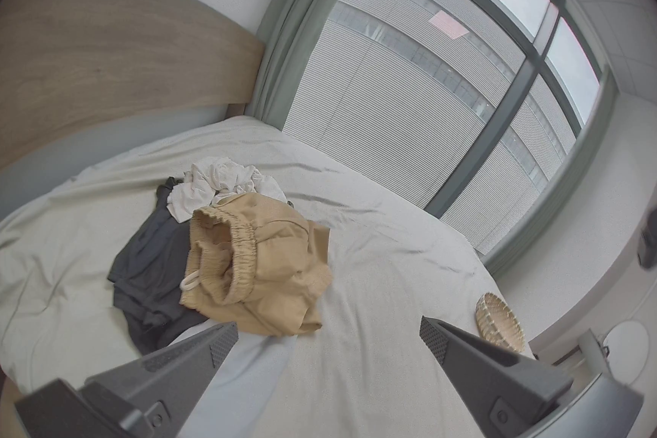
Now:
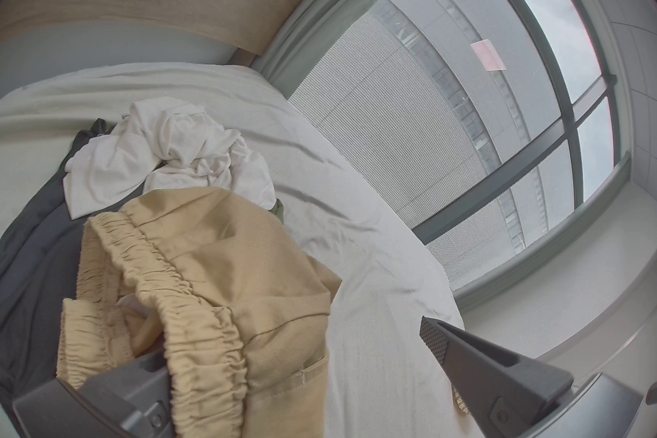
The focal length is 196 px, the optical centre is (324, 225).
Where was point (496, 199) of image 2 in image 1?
[492, 156]
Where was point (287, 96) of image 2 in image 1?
[280, 128]
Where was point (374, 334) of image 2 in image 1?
[379, 278]
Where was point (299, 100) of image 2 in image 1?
[294, 125]
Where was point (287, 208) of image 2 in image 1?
[296, 205]
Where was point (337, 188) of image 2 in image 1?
[335, 187]
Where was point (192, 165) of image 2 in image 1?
[234, 190]
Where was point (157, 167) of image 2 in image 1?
[215, 194]
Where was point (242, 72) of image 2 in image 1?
[239, 121]
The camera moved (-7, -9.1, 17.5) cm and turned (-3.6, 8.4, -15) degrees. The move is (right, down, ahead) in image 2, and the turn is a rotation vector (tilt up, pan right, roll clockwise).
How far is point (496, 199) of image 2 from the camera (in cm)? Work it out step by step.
In image 1: (492, 156)
Lens distortion: too large to triangulate
Depth ≈ 118.0 cm
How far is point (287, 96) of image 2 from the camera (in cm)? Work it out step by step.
In image 1: (280, 128)
Lens distortion: too large to triangulate
Depth ≈ 95.6 cm
